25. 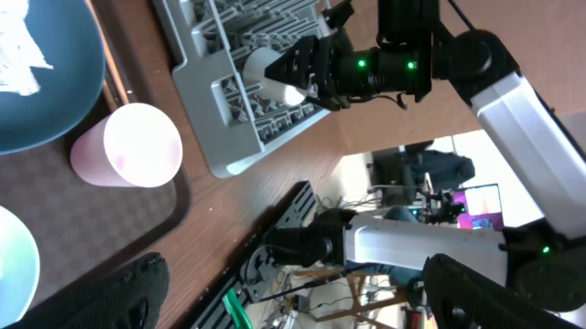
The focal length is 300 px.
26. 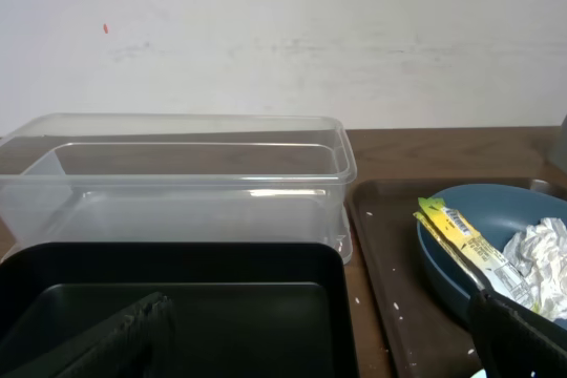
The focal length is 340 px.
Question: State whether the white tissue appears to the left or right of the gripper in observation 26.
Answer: right

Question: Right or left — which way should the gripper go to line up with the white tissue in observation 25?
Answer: left

